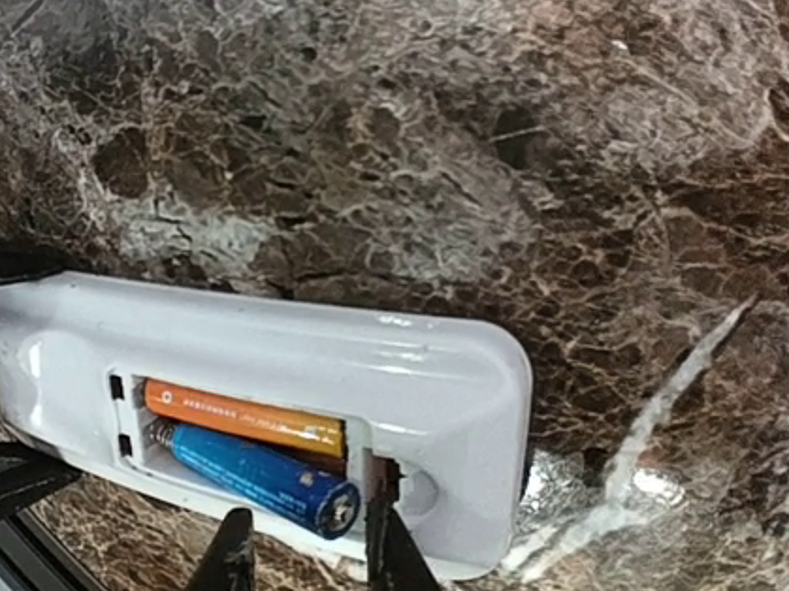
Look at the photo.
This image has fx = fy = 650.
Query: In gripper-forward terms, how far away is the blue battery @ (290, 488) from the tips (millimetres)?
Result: 10
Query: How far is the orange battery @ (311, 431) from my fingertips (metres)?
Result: 0.018
